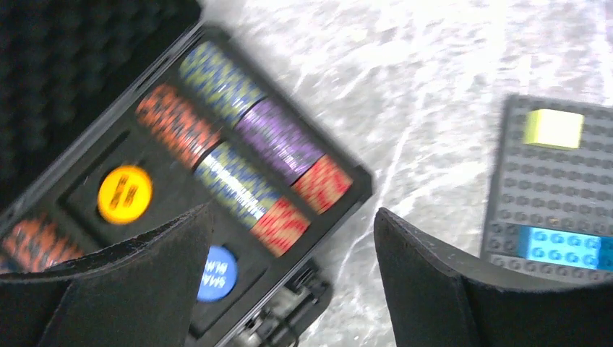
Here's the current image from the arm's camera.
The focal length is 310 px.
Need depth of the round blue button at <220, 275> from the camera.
Approximately 28.1 centimeters.
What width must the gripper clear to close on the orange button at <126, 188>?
Approximately 5.0 centimeters.
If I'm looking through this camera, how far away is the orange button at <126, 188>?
Approximately 27.8 centimeters.
